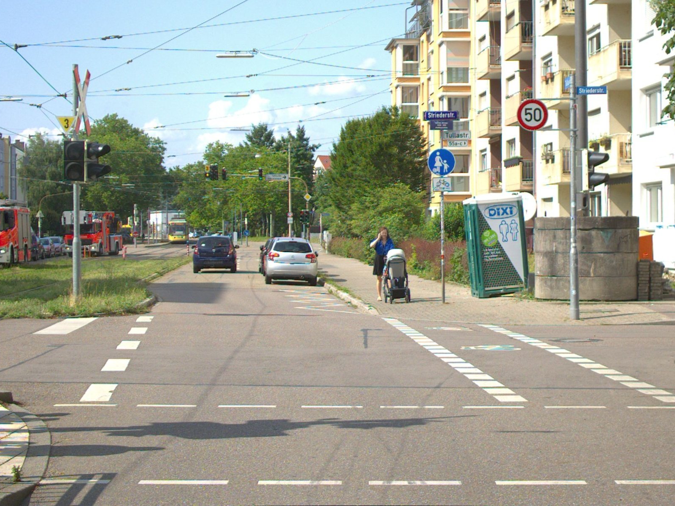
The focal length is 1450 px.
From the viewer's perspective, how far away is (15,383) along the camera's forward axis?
14407mm

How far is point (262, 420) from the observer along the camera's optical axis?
38.2 feet

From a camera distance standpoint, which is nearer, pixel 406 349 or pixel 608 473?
pixel 608 473

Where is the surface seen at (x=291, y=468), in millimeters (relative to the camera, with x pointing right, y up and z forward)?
(-291, -1367, 9227)

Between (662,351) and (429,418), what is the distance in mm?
7833

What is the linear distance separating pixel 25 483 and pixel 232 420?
3.22 metres

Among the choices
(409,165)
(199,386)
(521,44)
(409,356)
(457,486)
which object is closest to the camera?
(457,486)

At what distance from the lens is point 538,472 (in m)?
8.98

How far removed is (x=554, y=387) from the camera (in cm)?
1429

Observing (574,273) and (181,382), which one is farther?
(574,273)

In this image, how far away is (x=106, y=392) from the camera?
13549 millimetres

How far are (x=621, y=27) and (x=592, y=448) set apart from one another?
125 feet

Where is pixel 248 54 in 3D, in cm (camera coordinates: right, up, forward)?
(-332, 735, 5371)

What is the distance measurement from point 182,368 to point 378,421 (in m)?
4.95

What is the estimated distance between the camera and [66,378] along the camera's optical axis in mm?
14830

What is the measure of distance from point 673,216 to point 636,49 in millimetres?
5474

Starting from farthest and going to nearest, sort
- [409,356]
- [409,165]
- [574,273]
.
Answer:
[409,165]
[574,273]
[409,356]

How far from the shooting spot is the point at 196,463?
9.36 meters

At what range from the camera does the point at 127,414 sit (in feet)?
39.0

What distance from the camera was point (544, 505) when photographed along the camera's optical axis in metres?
7.91

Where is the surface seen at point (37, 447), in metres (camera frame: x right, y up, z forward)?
(-2.06, -1.33, 9.96)

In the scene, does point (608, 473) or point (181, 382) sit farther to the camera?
point (181, 382)

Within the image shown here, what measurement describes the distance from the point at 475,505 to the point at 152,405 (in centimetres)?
521
